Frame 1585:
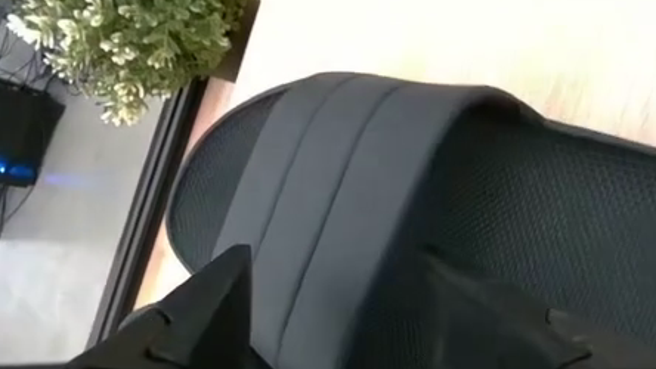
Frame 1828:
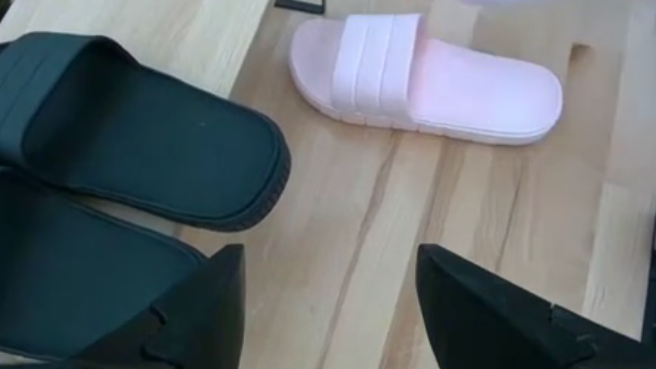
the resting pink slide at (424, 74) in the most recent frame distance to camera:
43.8 cm
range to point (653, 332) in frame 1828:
40.1 cm
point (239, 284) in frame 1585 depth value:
8.6 cm
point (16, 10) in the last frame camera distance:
33.5 cm
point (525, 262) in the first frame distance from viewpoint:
12.4 cm
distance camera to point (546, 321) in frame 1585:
7.2 cm
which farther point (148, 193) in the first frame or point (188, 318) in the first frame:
point (148, 193) in the first frame
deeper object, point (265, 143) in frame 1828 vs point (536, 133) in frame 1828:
point (536, 133) in frame 1828
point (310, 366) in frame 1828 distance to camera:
39.3 cm
